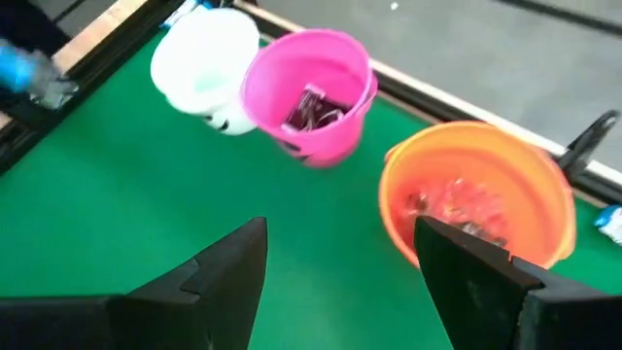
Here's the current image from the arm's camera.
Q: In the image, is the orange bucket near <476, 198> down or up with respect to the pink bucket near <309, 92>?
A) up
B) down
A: B
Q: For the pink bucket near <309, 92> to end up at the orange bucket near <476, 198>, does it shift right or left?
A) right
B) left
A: A
